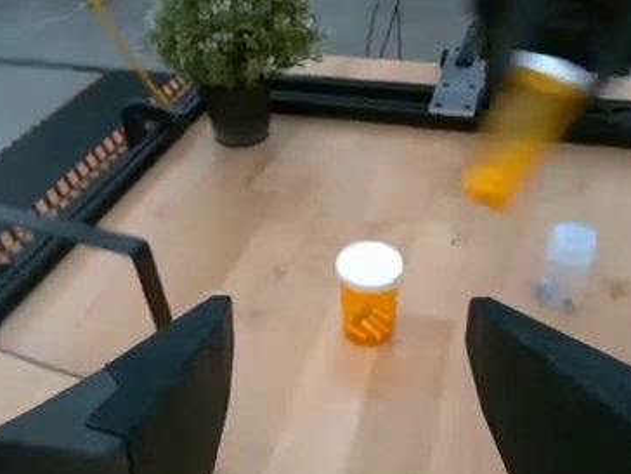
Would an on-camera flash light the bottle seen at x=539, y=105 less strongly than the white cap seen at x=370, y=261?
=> no
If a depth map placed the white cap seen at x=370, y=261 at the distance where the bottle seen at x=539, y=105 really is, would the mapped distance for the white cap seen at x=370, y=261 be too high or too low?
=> too low
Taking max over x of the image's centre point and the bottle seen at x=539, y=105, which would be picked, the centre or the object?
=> the object
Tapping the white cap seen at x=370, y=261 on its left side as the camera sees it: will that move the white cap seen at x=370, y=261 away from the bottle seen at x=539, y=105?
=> no
